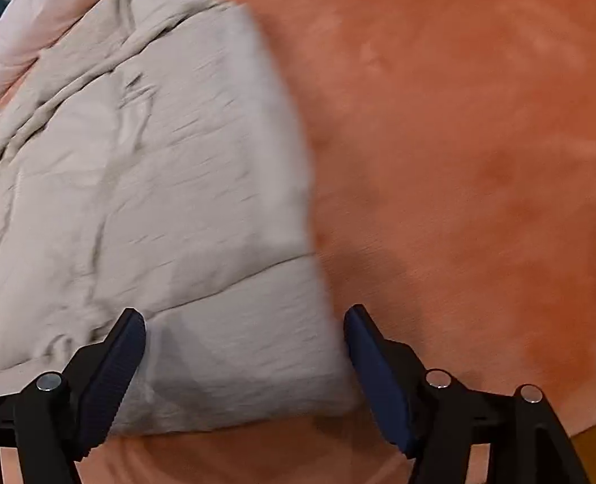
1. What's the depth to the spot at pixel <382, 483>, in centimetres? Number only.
10.7
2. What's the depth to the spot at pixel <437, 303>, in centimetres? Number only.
12.8
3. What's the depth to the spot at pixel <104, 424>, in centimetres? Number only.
7.0
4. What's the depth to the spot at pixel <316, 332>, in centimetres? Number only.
11.2
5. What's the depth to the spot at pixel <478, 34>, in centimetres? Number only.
16.1
